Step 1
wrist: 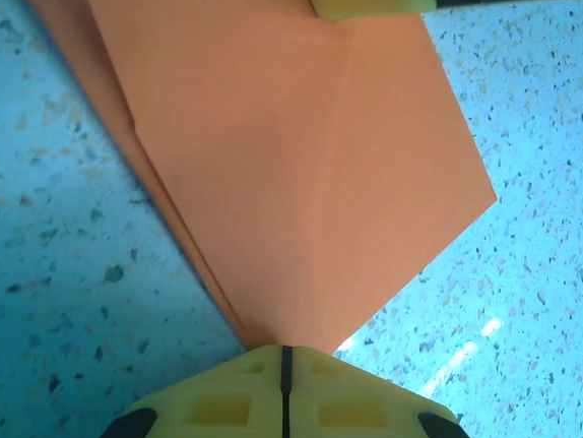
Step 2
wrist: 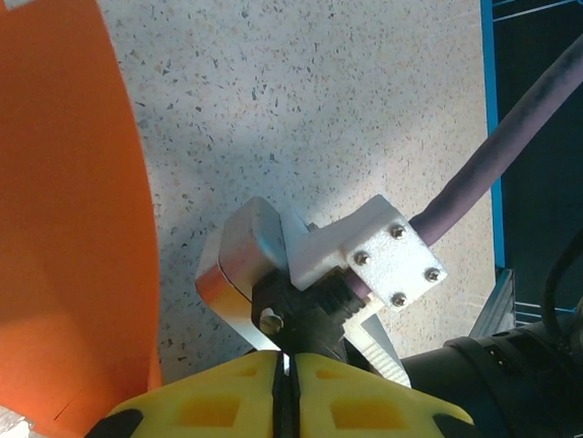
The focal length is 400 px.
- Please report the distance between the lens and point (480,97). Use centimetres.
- Approximately 47.3 centimeters
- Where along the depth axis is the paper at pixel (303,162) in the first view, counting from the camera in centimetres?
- Approximately 9.8 centimeters
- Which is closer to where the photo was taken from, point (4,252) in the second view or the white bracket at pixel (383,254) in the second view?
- The white bracket at pixel (383,254) in the second view
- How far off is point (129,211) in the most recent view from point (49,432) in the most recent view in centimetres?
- Approximately 7.8 centimeters
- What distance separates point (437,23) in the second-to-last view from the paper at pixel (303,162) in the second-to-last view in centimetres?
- Approximately 6.5 centimeters
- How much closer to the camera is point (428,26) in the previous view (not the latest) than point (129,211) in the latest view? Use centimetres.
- 2.6 centimeters
